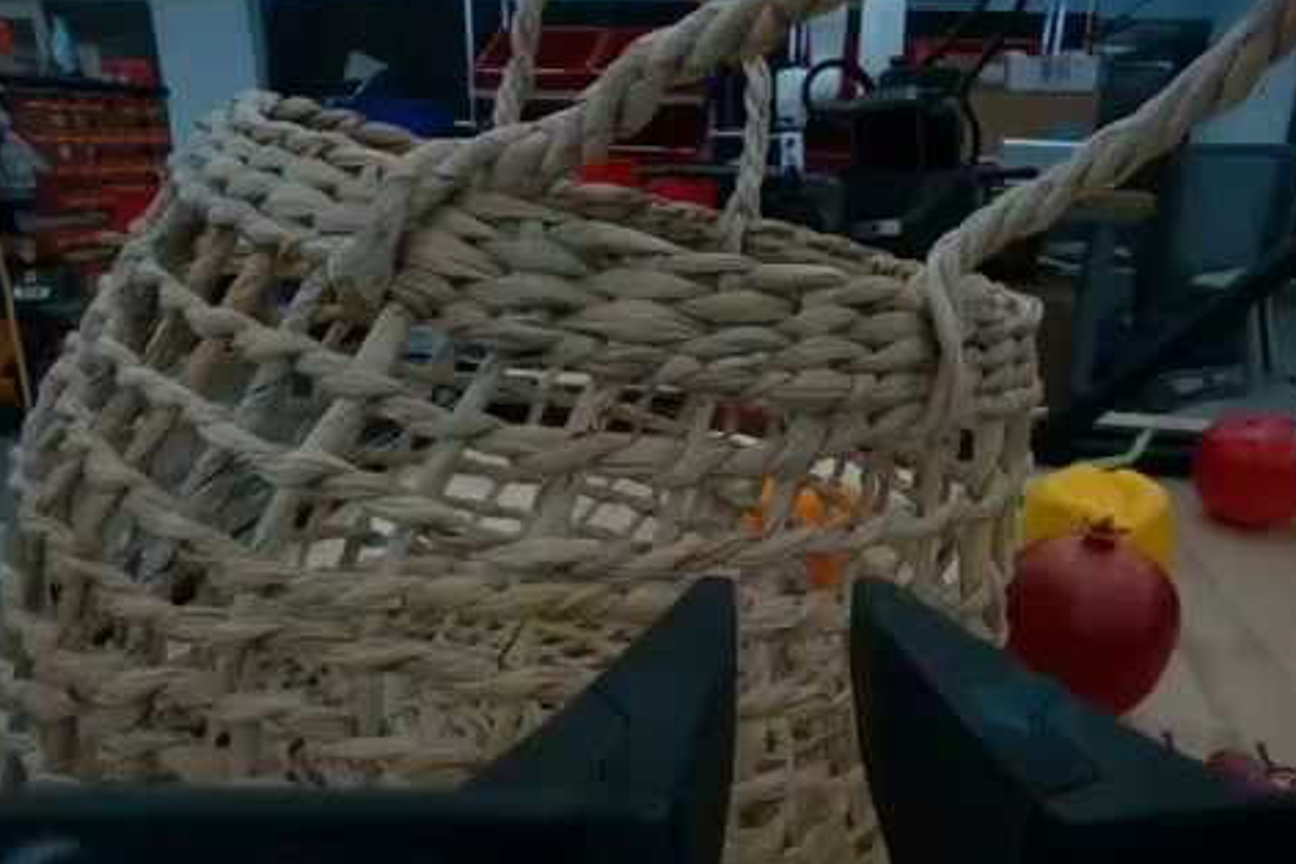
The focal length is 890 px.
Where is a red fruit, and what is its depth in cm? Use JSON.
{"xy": [1258, 463], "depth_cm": 62.1}
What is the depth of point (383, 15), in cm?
428.5
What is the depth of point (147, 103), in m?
3.889
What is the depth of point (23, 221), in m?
3.463
